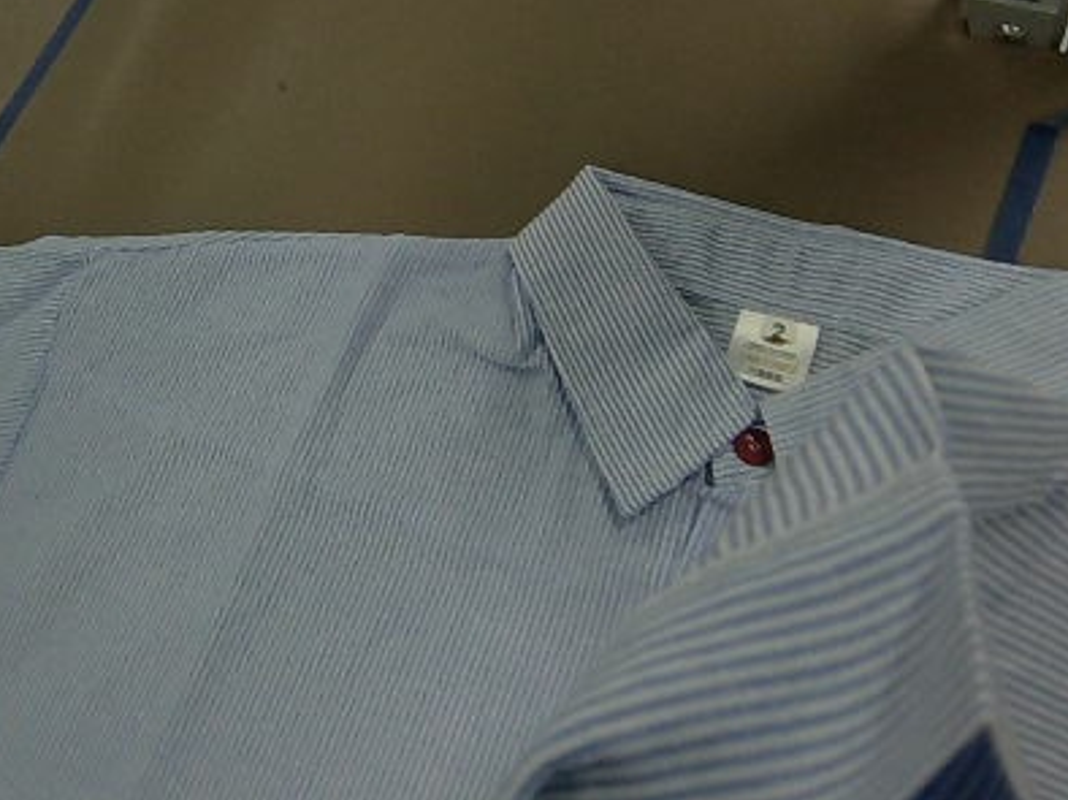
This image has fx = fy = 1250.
The striped shirt located at (193,557) is how far from the camera? No need to be exact.
Around 44 cm
Can you estimate how far the small white neck label located at (771,348) is from the striped shirt located at (193,557)? No need to be exact.
Around 21 cm
please estimate depth for the small white neck label
No need to be exact.
Around 41 cm
